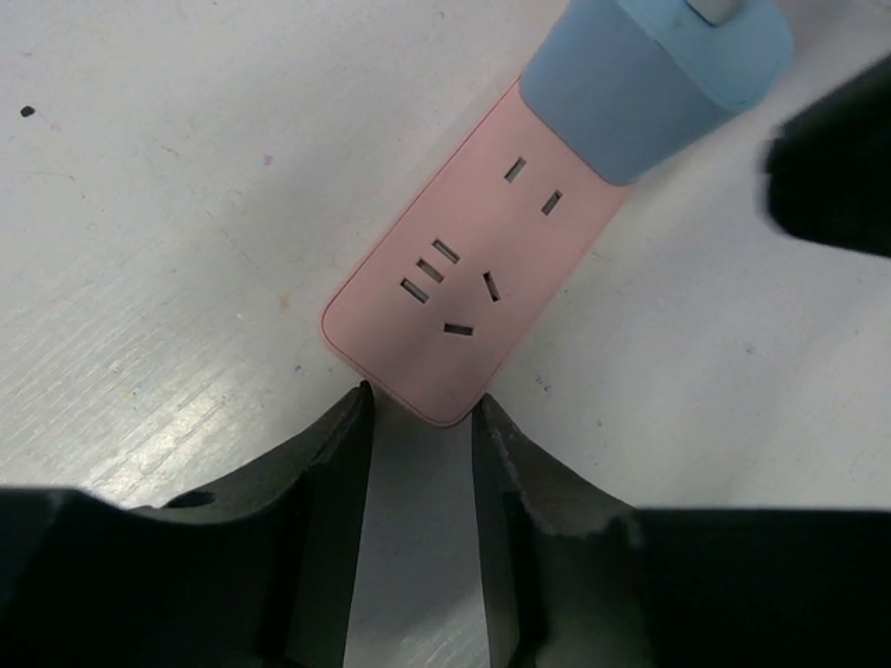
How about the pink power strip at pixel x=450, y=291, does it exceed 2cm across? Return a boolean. True
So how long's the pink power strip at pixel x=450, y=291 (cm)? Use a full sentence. End to end, the pink power strip at pixel x=450, y=291 spans about 7.8cm.
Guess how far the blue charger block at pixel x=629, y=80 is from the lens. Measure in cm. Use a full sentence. From where the picture was taken, the blue charger block at pixel x=629, y=80 is about 11.4cm away.
